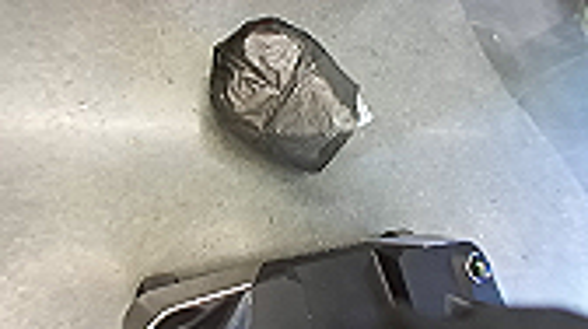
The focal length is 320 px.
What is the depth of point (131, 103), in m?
0.73
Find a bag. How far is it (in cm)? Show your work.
Pixel: (285, 92)
Edge pixels: (227, 40), (336, 148)
Apparent size = √((336 − 227)² + (148 − 40)²) = 153 px
Real size ≈ 32.5 cm
Depth = focal length × real size / apparent size = 320 × 32.5 / 153 = 68.0 cm
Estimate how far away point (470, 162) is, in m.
1.20
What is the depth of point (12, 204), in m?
0.60
